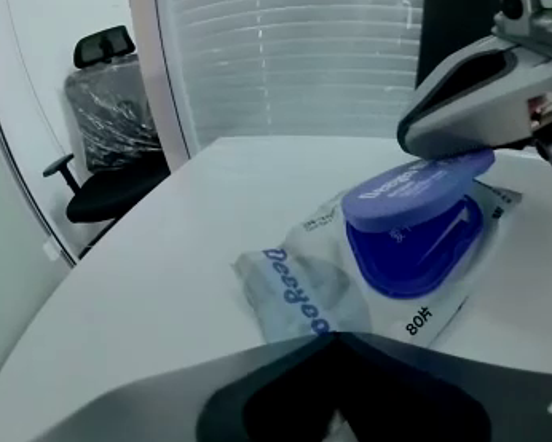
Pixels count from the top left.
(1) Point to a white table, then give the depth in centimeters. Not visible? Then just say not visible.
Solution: <145, 286>, 16.3 cm
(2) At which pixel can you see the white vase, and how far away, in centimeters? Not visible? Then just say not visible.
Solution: not visible
